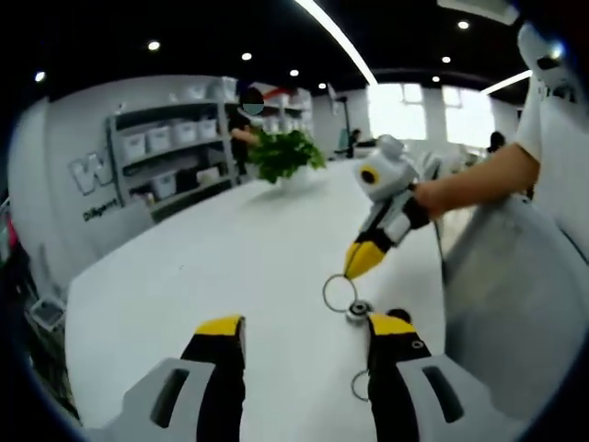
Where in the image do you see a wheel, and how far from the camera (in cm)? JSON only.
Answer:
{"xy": [359, 312], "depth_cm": 25.3}

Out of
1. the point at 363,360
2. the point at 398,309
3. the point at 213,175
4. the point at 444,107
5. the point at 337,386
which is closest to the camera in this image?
the point at 337,386

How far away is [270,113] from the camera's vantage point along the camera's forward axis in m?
3.248

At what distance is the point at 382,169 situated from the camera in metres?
0.230

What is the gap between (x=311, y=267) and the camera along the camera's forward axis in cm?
39.8

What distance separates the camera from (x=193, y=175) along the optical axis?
2078mm

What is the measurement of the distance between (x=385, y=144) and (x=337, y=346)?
0.913ft

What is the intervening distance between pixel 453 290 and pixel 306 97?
4856mm

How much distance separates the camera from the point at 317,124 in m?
4.704

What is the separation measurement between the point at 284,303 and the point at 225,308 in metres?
0.110

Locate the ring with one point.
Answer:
(340,291)

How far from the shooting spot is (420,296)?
0.891ft

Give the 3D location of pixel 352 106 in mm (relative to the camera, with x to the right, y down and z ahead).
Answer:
(1381, -3186, 4354)

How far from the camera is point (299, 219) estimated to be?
0.633 metres

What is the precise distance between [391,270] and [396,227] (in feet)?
0.596

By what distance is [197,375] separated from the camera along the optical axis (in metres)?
0.050

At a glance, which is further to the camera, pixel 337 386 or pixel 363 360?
pixel 363 360

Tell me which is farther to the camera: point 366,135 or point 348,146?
point 366,135

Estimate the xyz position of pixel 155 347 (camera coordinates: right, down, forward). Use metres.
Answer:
(-0.250, 0.208, 0.221)
